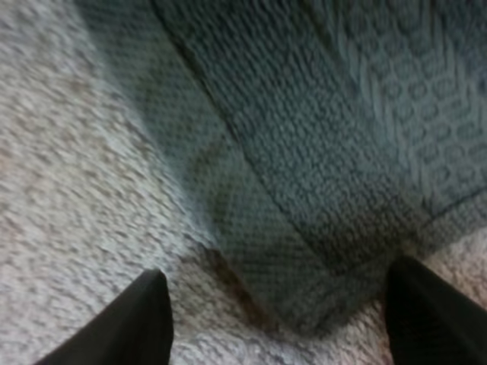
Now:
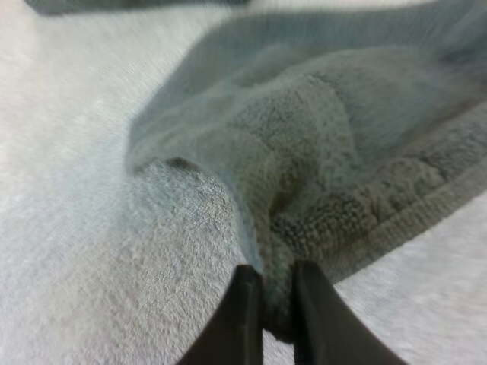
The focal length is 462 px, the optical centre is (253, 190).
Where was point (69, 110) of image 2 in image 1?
out of view
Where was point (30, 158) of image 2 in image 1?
out of view
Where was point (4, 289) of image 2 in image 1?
out of view
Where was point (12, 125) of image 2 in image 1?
out of view
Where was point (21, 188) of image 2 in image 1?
out of view
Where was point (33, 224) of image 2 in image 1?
out of view
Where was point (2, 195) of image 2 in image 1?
out of view
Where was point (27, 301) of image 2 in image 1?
out of view
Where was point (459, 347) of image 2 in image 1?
out of view
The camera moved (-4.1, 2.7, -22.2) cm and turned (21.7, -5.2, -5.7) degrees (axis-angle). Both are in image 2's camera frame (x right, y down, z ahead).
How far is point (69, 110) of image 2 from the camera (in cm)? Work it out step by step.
Same point in image 1: out of view, so can't triangulate
Depth: about 36.2 cm
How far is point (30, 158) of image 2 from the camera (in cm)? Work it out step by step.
Same point in image 1: out of view, so can't triangulate
Depth: about 35.3 cm
